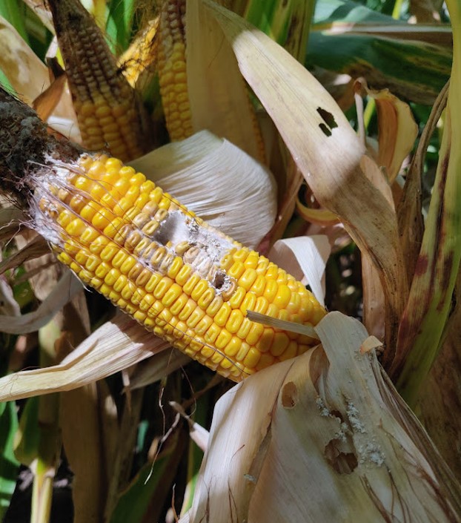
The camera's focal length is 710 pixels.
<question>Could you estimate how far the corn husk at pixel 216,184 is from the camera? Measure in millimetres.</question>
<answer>The camera is 440 millimetres from the corn husk at pixel 216,184.</answer>
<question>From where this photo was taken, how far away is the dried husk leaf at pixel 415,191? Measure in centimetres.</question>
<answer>Its depth is about 40.4 centimetres.</answer>
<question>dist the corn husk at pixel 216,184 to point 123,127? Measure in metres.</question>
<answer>roughly 0.084 metres</answer>
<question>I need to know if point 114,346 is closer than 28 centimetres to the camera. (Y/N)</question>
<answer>N</answer>
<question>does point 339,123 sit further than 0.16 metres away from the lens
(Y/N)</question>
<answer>Y</answer>
